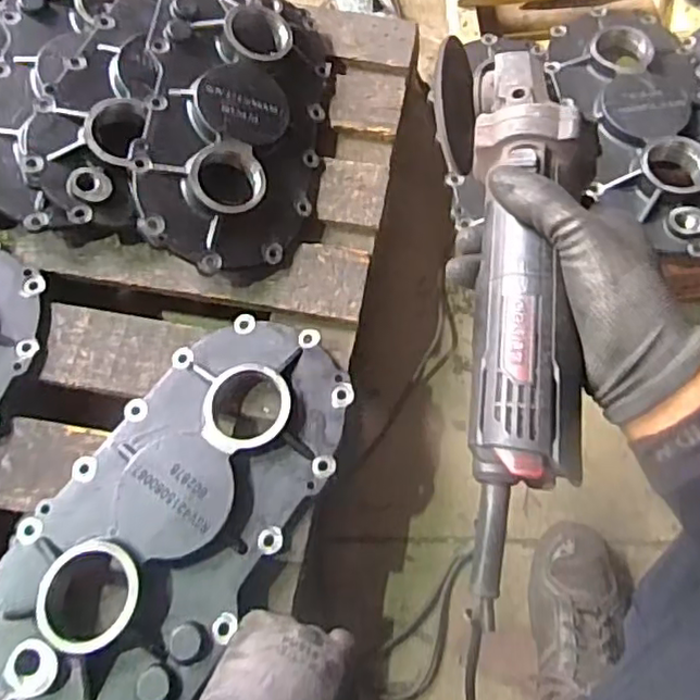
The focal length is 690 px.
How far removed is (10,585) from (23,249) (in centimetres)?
36.7

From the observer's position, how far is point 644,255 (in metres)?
0.347

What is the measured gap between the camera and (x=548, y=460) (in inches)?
13.41

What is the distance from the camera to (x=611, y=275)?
0.339 m

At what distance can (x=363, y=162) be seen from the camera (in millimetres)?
858

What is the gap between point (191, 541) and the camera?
2.276 ft

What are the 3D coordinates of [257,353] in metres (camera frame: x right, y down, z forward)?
(-0.100, -0.001, 0.775)

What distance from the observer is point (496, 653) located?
2.610ft

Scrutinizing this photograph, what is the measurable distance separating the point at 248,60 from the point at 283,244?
242 mm

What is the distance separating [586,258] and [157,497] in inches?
20.06

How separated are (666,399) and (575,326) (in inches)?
2.23

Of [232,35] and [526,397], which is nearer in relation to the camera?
[526,397]

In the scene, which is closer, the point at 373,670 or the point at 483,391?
the point at 483,391

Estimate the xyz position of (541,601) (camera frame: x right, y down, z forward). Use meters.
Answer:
(0.210, 0.264, 0.791)

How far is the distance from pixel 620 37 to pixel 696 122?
0.159 m

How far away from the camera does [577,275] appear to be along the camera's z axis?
1.138 feet

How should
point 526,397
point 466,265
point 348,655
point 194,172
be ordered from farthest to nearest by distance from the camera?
point 194,172, point 348,655, point 466,265, point 526,397

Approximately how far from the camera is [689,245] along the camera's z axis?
79.6cm

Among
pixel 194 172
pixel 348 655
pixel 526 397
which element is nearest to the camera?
pixel 526 397

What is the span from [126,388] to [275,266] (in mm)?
208

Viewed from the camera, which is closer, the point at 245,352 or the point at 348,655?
the point at 348,655

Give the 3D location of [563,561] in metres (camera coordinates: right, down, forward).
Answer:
(0.231, 0.219, 0.775)

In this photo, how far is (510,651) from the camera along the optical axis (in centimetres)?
79.3
